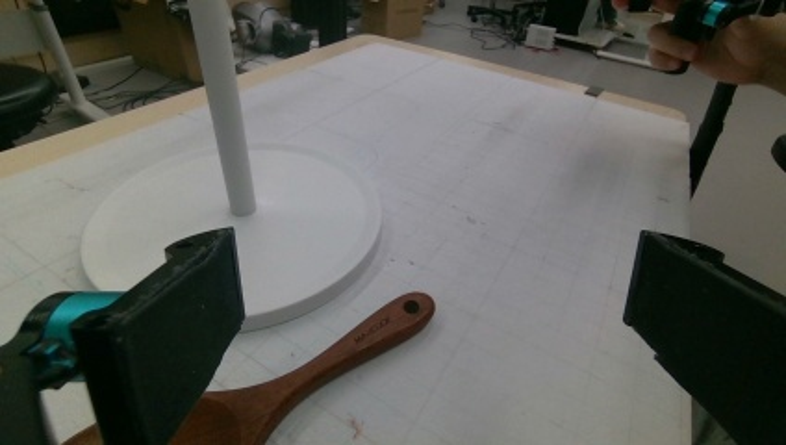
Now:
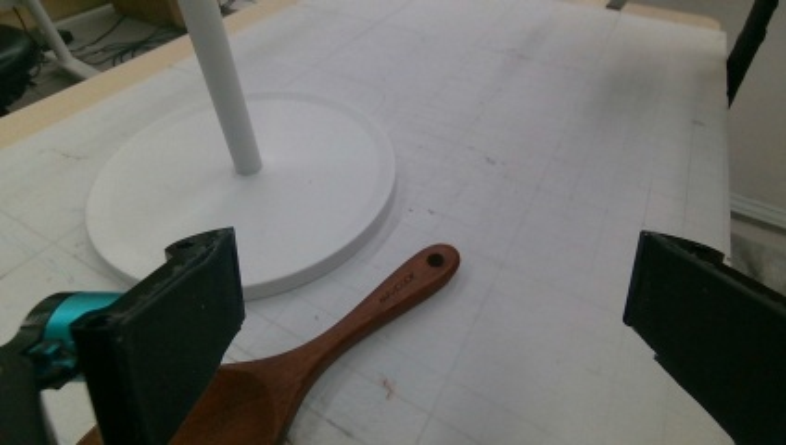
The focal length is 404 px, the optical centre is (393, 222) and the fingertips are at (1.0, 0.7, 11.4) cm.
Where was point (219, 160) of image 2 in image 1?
[216, 201]
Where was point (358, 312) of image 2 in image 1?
[333, 350]
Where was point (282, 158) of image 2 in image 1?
[276, 203]
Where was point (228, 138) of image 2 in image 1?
[227, 179]
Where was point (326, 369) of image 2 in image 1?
[297, 404]
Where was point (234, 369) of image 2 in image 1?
[206, 398]
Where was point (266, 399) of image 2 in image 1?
[234, 429]
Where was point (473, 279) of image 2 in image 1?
[447, 328]
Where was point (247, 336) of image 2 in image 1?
[223, 368]
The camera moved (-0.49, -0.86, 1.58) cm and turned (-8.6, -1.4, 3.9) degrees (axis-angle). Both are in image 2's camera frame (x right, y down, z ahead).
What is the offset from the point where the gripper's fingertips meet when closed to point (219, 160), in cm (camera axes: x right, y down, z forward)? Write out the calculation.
In image 1: (216, 201)
Lens distortion: small
With the camera's turn undone = (216, 201) rotated by (8.6, 1.4, -3.9) degrees = (222, 152)
Shift in y = 152 − 160 = -8 px, too small to triangulate
Depth ≈ 29.1 cm
Right of the camera = (x − centre x) × depth ÷ focal length = (219 − 393) × 29.1 ÷ 404 = -12.5 cm
Down from the camera = (y − centre y) × depth ÷ focal length = (160 − 222) × 29.1 ÷ 404 = -4.5 cm
From the fingertips = (right, down, depth) − fingertips = (-12.5, -4.5, 29.1) − (1.0, 0.7, 11.4) = (-13.5, -5.2, 17.7) cm
Between the fingers? no
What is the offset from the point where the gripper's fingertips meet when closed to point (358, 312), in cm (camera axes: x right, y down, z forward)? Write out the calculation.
In image 1: (333, 350)
Lens distortion: small
With the camera's turn undone = (333, 350) rotated by (8.6, 1.4, -3.9) degrees = (351, 289)
Shift in y = 289 − 312 = -23 px
Pixels from centre = 289 − 222 = 67 px
Depth = (focal length × move down − pixels from centre × move ahead) ÷ shift = (404 × (-0.86) − 67 × 1.58) ÷ (-23) = (-347.44 − 105.86) ÷ (-23) = -453.3 ÷ (-23) = 19.7 cm
Right of the camera = (x − centre x) × depth ÷ focal length = (358 − 393) × 19.7 ÷ 404 = -1.7 cm
Down from the camera = (y − centre y) × depth ÷ focal length = (312 − 222) × 19.7 ÷ 404 = 4.4 cm
From the fingertips = (right, down, depth) − fingertips = (-1.7, 4.4, 19.7) − (1.0, 0.7, 11.4) = (-2.7, 3.7, 8.3) cm
Between the fingers? no
